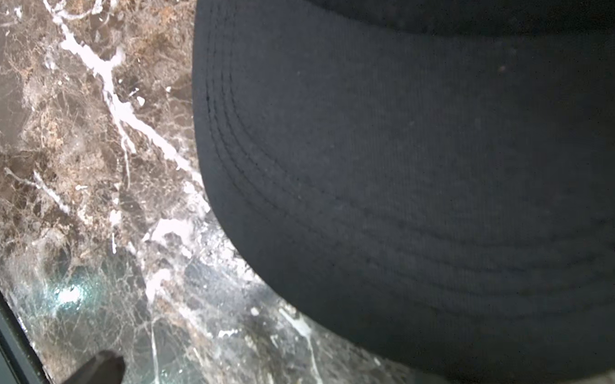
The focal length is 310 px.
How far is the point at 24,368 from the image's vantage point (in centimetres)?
17.0

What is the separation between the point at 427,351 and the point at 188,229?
10.3 centimetres

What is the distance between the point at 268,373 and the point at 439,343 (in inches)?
2.63

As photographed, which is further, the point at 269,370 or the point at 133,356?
the point at 133,356

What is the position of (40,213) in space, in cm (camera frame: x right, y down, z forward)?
(-17.3, 1.3, 17.6)

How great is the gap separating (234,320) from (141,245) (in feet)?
0.20

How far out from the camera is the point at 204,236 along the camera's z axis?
0.441ft

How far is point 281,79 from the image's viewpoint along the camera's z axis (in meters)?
0.11

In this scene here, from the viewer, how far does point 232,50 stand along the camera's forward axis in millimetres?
117

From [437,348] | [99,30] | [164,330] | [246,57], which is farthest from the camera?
[99,30]

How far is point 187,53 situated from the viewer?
14.4 cm

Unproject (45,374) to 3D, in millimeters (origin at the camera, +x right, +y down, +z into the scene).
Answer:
(-158, 103, 166)

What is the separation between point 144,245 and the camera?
0.15 meters

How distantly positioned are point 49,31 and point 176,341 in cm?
20.6

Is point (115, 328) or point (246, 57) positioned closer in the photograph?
point (246, 57)

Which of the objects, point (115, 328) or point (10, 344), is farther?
point (10, 344)

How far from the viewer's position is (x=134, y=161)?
151 mm

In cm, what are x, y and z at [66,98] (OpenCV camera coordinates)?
(-15.1, -5.5, 17.3)

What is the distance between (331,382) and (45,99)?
229 millimetres

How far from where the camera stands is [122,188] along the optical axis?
153 mm

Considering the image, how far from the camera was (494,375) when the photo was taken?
0.09m

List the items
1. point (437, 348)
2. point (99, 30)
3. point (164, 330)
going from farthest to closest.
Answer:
point (99, 30)
point (164, 330)
point (437, 348)

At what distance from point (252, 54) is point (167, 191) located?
74 millimetres
